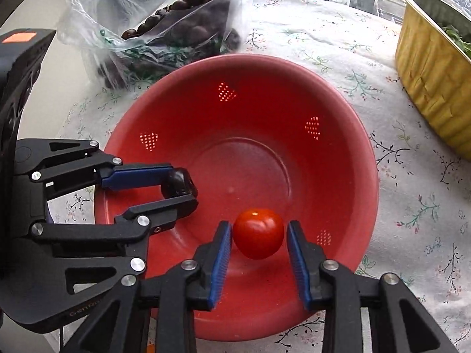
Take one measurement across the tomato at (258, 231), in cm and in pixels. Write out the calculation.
Actual size: about 3.0 cm
Edges: (258, 208), (258, 259)
Apparent size = 259 - 208 = 51 px
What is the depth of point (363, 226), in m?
0.096
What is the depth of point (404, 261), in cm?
13.0
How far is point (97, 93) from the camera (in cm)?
25.2
